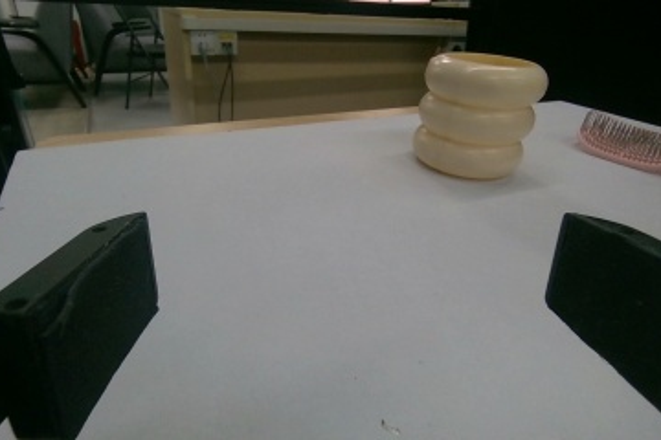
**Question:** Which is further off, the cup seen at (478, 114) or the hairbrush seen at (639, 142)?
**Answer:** The hairbrush.

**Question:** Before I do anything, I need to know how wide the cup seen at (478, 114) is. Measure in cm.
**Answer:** Around 10.0 centimeters.

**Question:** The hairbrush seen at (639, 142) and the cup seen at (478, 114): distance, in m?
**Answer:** Around 0.252 meters.

